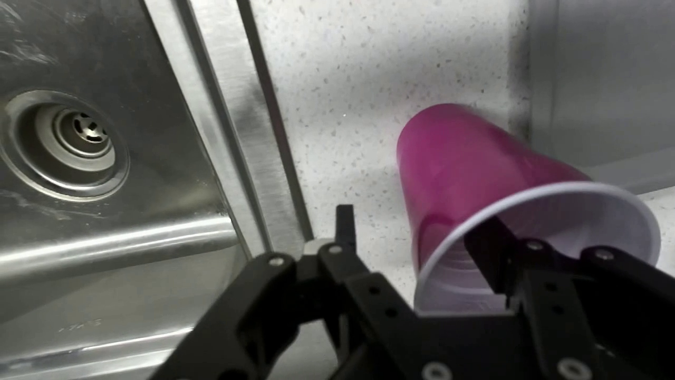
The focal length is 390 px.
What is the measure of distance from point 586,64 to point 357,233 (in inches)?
6.96

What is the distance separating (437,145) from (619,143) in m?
0.161

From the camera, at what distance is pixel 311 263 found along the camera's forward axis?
12.6cm

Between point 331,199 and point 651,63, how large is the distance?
20.7 centimetres

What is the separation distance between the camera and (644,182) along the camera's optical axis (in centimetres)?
26.9

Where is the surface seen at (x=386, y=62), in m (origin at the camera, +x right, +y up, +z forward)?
(0.026, 0.072, 0.218)

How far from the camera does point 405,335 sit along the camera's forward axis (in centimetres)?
8.0

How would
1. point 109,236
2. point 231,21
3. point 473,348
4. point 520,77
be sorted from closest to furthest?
point 473,348 → point 231,21 → point 520,77 → point 109,236

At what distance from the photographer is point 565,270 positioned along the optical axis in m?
0.120

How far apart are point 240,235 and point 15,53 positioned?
230mm

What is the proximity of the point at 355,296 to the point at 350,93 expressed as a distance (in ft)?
0.511

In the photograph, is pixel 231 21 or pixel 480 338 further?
pixel 231 21

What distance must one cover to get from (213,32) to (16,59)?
0.219 metres

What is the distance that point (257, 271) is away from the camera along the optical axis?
11.4 centimetres

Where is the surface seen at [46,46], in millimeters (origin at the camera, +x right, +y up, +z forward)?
(-228, 112, 300)

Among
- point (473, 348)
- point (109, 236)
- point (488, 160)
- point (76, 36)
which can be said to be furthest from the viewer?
point (109, 236)

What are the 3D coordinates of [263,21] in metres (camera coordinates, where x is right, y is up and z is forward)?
(-0.040, 0.089, 0.203)

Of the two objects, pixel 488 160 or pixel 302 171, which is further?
pixel 302 171

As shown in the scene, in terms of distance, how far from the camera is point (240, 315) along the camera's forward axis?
9.5 centimetres

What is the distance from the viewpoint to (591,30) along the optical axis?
21.4cm

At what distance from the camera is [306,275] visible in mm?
120

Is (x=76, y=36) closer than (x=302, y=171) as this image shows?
No

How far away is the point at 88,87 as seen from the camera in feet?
1.051
